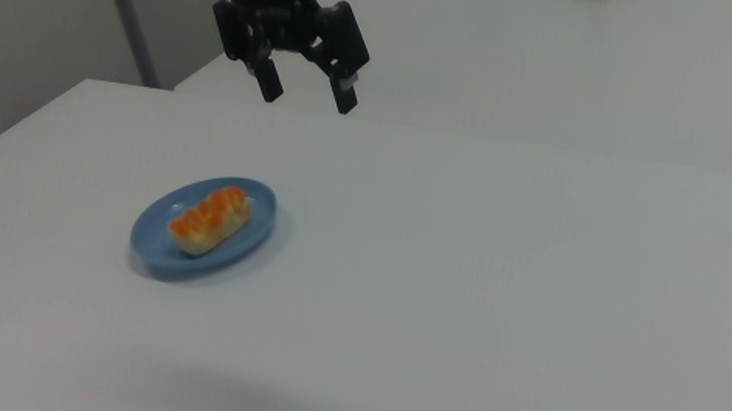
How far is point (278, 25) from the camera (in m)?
0.823
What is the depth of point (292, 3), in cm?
81.1
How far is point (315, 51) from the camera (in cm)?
82.8
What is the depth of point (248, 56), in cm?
88.0
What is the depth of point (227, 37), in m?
0.880
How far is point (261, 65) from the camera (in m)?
0.891
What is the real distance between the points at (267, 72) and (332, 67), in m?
0.098
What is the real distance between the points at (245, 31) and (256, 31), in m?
0.051
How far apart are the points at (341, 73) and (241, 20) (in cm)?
11.4
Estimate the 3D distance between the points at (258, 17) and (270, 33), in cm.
1.7
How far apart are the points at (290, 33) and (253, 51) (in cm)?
6.1
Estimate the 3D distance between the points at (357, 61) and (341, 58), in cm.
1.6
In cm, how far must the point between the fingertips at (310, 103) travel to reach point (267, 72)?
5.2
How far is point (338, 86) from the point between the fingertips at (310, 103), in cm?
5.7
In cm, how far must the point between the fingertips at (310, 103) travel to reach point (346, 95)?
5.7
